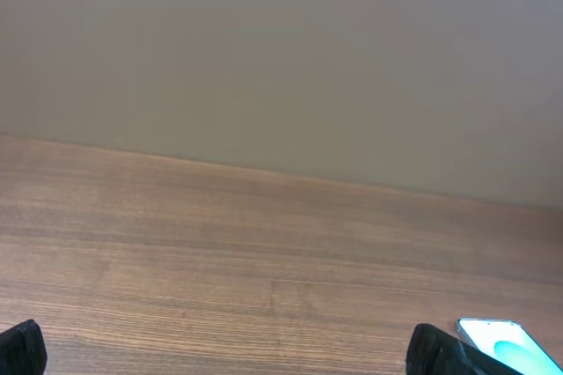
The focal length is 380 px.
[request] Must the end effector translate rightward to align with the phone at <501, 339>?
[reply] yes
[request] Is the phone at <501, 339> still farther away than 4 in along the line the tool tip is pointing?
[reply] yes
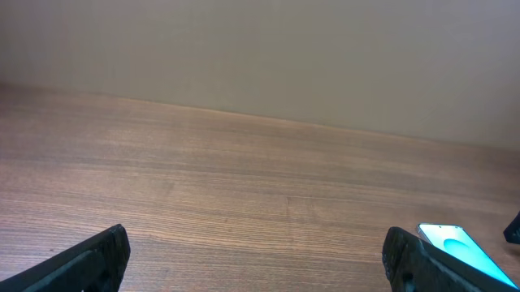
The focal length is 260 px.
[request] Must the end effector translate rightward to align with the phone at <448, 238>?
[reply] yes
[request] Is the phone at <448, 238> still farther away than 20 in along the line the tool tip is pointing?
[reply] no
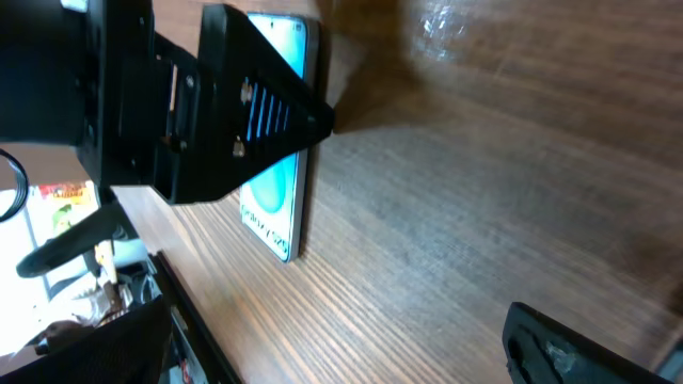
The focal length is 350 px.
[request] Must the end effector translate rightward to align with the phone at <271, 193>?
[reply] no
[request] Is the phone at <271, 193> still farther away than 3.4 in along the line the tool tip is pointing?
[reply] yes
